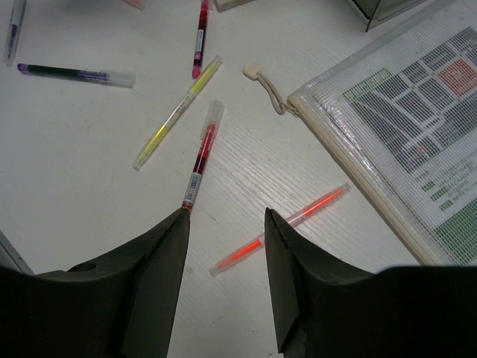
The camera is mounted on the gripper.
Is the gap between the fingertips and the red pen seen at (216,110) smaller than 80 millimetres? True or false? False.
